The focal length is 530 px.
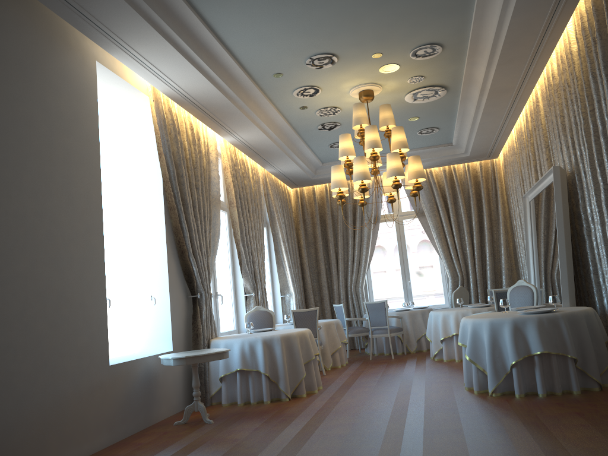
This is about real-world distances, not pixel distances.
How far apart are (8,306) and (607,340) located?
604cm

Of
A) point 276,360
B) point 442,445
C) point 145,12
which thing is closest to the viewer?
point 442,445

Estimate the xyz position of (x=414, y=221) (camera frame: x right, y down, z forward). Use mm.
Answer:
(4024, -228, 19238)

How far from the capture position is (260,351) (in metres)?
6.72

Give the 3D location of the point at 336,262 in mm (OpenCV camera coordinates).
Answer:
(783, 840, 12737)

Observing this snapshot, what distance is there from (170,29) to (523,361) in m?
5.13

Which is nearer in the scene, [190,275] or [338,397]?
[338,397]

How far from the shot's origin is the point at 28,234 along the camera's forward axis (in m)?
4.47

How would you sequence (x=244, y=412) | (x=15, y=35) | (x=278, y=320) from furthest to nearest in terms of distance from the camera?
(x=278, y=320)
(x=244, y=412)
(x=15, y=35)

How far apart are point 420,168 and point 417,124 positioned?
9.14 ft

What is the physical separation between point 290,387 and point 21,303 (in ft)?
11.9

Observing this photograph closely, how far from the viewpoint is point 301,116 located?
8.90 m

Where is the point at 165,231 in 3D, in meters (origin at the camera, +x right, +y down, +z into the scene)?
(-1.81, 0.05, 6.89)

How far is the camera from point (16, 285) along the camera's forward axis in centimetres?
427

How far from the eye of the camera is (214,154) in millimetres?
8697

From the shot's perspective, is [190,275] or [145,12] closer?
[145,12]

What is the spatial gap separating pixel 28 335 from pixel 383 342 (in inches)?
300

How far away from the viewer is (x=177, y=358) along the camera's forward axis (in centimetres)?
566

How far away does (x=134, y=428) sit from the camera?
18.5ft

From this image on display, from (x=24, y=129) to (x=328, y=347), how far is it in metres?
6.25

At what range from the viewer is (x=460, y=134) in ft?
35.1

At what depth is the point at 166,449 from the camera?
4.81 metres

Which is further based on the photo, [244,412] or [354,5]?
[244,412]
